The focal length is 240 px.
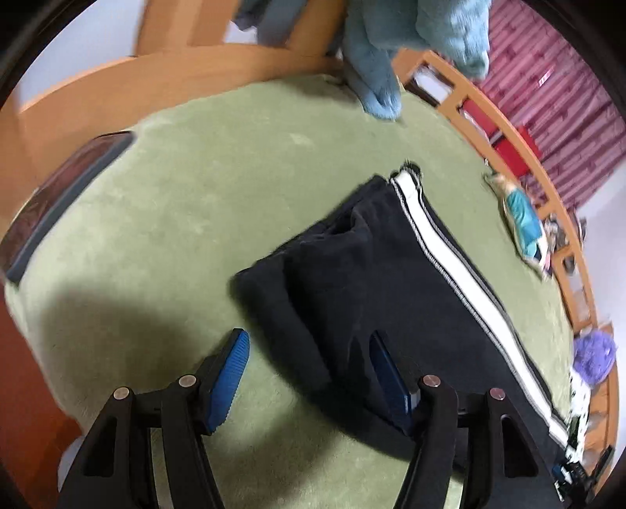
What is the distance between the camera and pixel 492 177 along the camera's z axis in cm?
60.6

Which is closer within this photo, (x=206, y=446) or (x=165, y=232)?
(x=206, y=446)

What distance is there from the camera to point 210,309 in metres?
0.112

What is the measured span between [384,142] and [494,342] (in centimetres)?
32.2

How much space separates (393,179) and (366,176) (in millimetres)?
55

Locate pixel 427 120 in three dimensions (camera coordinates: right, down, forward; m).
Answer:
(0.393, -0.506, 0.616)

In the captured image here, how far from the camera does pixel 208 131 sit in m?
0.168

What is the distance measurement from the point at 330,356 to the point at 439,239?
164 millimetres

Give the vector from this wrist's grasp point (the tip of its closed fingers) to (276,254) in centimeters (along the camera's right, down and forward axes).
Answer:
(-1.8, -4.5, 0.1)

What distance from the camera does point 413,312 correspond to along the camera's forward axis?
167 millimetres

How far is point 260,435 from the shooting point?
95 millimetres

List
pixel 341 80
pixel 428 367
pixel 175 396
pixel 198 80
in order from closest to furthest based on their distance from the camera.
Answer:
pixel 175 396 → pixel 428 367 → pixel 198 80 → pixel 341 80

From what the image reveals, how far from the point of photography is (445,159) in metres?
0.474

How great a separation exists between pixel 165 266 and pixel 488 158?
114.5cm

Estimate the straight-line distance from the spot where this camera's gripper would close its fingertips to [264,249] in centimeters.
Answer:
5.7

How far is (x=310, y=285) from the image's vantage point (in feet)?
0.404

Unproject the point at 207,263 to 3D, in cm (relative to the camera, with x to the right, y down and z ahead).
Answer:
(-5.4, -0.5, 12.2)

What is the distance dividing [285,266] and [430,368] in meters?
0.134

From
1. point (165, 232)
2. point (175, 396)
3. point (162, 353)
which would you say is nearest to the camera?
point (175, 396)

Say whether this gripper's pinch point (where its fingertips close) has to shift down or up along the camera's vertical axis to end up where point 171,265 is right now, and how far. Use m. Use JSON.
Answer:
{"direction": "up", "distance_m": 0.038}

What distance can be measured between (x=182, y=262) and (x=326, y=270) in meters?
0.077

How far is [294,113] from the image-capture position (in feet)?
0.809

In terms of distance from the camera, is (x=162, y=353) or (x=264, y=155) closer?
(x=162, y=353)

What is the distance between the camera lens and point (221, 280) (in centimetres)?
12.2

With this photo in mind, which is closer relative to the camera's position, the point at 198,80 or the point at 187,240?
the point at 187,240

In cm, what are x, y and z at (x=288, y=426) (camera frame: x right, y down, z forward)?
(-1.0, 7.7, 10.3)

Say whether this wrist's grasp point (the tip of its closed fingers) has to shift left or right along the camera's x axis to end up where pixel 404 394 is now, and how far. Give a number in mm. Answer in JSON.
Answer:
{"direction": "right", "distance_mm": 32}
